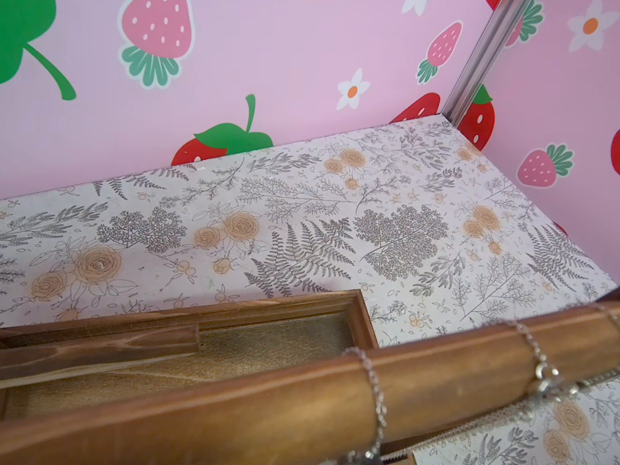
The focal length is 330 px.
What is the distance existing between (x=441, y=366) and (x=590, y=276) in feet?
1.747

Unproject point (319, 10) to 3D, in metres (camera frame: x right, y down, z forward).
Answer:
(0.012, -0.245, 0.408)

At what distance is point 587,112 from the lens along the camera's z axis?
500mm

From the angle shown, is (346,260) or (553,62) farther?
(553,62)

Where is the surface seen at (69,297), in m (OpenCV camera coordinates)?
(-0.218, 0.056, 0.312)

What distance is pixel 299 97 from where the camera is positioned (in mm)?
478

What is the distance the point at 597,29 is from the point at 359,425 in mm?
646

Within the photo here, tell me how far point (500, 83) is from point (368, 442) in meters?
0.699

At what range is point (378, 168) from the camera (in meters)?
0.501

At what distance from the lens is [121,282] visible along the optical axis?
0.329 metres

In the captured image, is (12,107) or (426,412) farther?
(12,107)

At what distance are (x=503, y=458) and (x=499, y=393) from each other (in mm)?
304

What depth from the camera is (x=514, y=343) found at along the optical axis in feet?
0.246

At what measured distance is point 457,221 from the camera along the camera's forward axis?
0.467 metres

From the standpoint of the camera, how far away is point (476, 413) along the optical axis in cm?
7.0

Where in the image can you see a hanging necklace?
[380, 417]

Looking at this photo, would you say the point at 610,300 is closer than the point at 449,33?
Yes

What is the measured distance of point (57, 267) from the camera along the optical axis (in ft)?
1.074
